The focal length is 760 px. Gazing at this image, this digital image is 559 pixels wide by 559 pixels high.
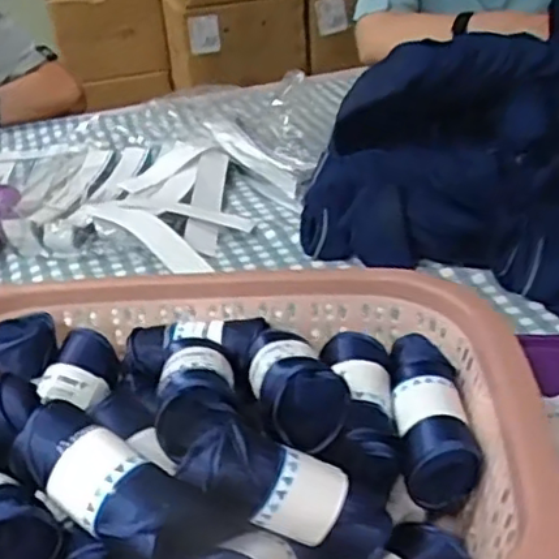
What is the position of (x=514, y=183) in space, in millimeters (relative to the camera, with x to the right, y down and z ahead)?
(213, -87, 709)

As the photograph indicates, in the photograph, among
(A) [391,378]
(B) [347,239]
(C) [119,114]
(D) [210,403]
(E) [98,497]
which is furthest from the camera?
(C) [119,114]

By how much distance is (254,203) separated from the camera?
34.29 inches

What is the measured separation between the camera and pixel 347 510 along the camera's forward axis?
361mm

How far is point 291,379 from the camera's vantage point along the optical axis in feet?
1.270

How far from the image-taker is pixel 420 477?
1.283 feet

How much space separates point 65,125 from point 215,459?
898mm

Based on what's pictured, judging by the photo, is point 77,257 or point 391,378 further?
point 77,257

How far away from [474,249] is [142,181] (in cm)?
40.5

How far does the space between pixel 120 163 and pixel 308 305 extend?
1.619 ft

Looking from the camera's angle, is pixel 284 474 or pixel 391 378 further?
pixel 391 378

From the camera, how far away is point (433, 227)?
0.688 m

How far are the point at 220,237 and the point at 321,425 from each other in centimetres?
42.8

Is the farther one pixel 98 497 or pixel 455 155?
pixel 455 155

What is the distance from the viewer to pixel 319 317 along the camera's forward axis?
0.511 metres

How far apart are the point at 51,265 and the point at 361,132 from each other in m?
0.353

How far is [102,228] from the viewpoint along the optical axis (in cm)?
78.4

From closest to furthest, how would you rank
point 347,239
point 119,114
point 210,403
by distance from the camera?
point 210,403 < point 347,239 < point 119,114

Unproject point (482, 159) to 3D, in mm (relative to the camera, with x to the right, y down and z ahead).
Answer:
(190, -112, 730)

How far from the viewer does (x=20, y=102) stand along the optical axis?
1.207 metres

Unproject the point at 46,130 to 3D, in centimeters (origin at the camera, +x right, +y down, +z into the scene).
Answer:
(-34.5, -21.9, 112.3)

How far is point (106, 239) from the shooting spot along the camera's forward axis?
31.09 inches

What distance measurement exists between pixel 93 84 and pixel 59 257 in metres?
1.746
